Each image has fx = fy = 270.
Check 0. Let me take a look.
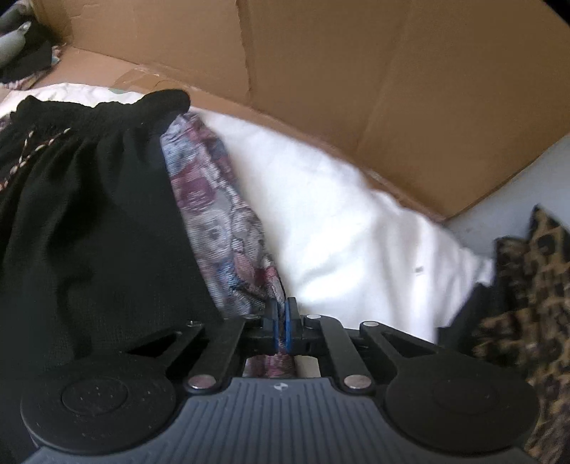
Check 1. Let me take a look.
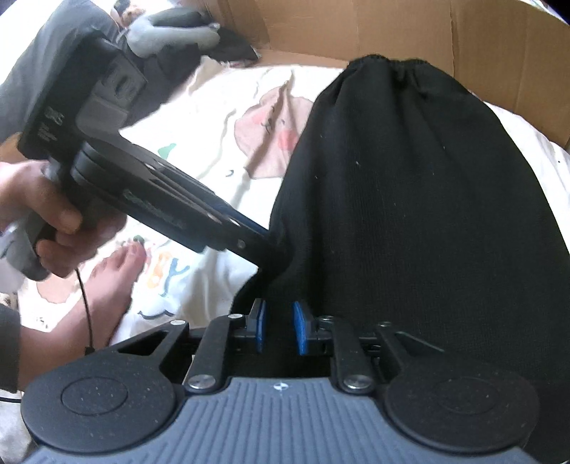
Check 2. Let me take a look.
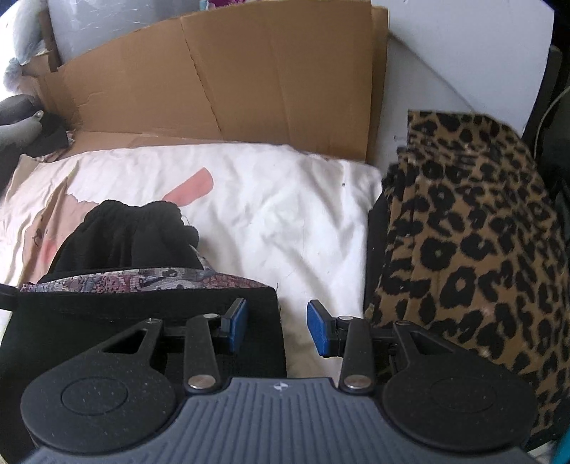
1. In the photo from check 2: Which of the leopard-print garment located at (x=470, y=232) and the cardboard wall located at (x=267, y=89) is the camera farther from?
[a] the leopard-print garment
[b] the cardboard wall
b
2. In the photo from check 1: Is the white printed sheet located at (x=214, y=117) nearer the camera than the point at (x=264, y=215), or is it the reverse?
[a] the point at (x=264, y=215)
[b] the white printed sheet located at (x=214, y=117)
a
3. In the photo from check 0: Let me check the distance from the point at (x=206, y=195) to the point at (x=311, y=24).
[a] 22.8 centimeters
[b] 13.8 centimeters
b
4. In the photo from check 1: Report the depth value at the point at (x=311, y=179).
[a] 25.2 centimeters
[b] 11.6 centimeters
a
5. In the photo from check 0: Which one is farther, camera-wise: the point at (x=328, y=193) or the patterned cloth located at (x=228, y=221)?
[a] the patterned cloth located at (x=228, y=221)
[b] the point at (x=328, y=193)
b
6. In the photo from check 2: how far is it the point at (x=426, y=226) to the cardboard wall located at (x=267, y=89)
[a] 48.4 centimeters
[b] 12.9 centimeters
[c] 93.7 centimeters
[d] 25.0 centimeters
d
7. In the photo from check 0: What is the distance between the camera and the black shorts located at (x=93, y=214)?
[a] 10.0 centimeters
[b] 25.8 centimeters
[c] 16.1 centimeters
c
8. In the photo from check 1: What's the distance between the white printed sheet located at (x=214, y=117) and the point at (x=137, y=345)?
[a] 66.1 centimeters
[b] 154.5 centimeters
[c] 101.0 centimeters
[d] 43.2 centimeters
d
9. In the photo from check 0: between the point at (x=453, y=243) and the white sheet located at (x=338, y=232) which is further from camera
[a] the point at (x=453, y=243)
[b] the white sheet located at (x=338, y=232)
a
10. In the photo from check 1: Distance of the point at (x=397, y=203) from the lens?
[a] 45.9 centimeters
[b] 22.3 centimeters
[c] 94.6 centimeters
b
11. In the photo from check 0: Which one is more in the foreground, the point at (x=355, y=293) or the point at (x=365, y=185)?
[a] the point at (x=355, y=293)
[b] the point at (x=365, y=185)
a
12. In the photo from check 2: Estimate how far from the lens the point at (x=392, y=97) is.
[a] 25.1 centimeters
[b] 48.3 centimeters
a
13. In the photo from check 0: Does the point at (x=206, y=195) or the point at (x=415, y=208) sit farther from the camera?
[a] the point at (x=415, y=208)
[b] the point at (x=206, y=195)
a
